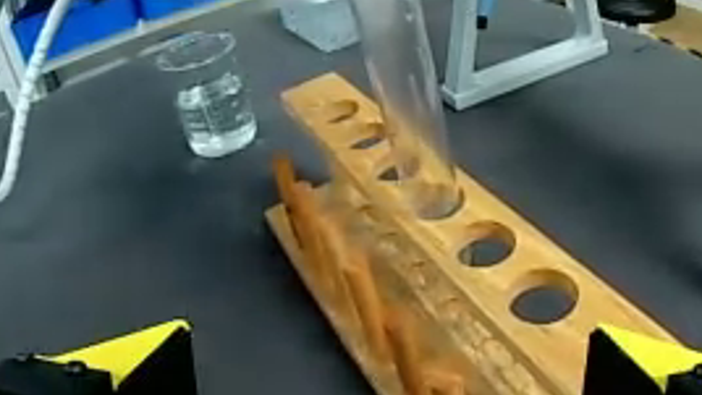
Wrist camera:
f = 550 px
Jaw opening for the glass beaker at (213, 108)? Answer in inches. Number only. 2.1
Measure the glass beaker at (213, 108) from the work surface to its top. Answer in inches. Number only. 3.1
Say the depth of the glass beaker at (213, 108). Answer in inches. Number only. 16.0
